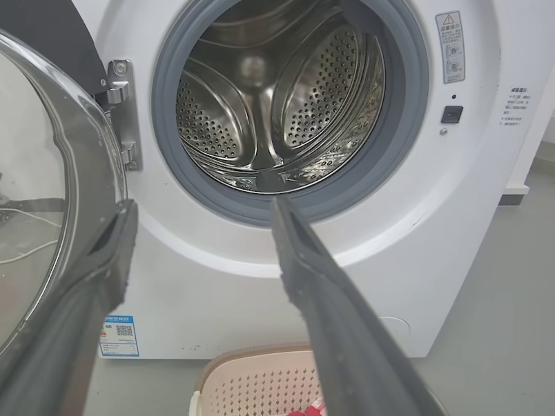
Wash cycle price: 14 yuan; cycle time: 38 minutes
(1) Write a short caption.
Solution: A robot gripper faces a laundry machine and a pink basket.
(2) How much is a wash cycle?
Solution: 14 yuan
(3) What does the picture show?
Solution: A gripper's two grey fingers reach toward a white front-loading washing machine, with a pink perforated basket on the floor below.
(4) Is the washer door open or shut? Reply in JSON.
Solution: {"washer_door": "open"}
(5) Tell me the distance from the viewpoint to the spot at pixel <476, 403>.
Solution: Looks like 67.1 centimeters.
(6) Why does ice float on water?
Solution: Ice is less dense than liquid water because its molecules are spaced farther apart.
